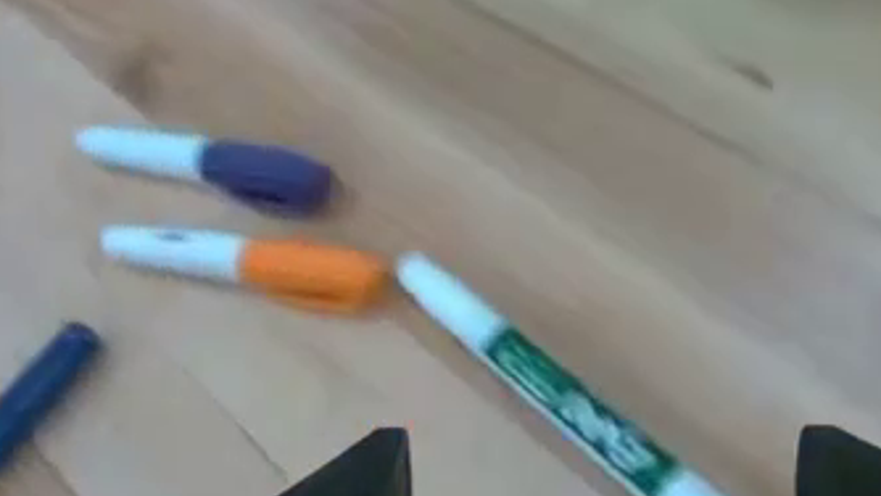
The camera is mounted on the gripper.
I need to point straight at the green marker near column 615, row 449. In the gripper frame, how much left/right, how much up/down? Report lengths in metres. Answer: right by 0.008m; down by 0.030m
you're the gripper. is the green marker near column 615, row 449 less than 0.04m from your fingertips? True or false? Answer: false
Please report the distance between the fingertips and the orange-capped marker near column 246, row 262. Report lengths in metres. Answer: 0.132m
